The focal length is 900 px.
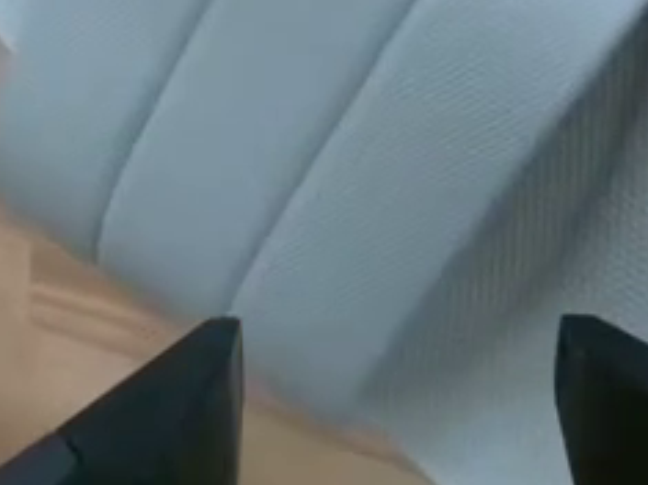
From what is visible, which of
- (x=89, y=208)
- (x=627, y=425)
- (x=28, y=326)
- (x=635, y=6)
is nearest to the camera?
(x=627, y=425)

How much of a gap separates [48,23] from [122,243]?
35 mm

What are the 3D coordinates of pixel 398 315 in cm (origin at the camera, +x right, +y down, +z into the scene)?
(1.0, 1.0, 12.7)

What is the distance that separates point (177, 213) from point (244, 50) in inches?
1.02

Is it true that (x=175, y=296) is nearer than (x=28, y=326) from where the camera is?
Yes

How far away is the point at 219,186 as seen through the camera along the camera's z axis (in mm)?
128

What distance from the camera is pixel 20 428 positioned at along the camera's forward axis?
0.239 m

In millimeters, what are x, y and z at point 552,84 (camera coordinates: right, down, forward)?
(29, -20, 112)

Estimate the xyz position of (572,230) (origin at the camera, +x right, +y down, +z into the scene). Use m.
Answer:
(0.041, -0.002, 0.147)

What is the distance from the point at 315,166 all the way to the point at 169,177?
22 mm

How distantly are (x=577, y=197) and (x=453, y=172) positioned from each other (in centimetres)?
3.5

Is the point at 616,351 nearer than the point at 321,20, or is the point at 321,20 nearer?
the point at 616,351

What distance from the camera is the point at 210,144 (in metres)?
0.127

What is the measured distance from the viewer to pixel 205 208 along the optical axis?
13.0 cm

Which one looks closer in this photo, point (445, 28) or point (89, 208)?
point (445, 28)

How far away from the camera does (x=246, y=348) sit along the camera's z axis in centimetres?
13.6

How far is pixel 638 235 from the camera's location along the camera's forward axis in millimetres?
142

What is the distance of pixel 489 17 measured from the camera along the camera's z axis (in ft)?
0.370

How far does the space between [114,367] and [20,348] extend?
0.031 metres

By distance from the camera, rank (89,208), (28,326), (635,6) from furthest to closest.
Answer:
(28,326)
(89,208)
(635,6)

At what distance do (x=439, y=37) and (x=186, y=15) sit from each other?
36mm

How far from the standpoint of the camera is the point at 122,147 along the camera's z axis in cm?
13.1

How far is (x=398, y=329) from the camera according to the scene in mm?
128
